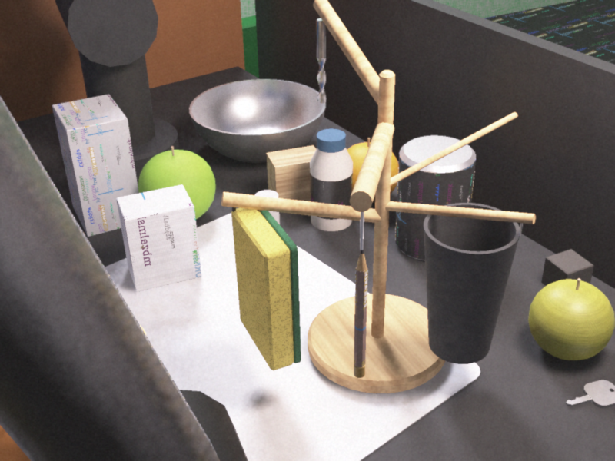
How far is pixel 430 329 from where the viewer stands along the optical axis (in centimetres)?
62.8

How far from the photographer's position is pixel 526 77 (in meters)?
0.84

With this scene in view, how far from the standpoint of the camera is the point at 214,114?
1.04 metres

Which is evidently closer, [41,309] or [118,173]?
[41,309]

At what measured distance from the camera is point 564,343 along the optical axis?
25.55 inches

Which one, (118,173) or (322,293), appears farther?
(118,173)

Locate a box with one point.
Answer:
[160,237]

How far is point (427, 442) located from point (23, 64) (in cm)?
77.6

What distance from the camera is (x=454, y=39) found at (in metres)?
0.91

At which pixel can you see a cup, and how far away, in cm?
(466, 281), 57.2 cm

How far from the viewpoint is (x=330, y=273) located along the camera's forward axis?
31.17 inches

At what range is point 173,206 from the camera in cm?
74.6

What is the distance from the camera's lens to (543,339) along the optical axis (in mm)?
660

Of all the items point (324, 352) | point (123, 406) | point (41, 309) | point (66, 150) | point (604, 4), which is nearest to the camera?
point (41, 309)

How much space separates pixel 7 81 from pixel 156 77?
219mm

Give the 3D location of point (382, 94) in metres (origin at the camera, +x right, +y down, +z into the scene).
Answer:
(0.053, -0.096, 0.565)

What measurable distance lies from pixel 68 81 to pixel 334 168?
501mm

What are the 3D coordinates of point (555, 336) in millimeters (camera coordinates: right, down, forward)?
(203, 87, 651)

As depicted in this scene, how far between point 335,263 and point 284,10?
53.9 cm
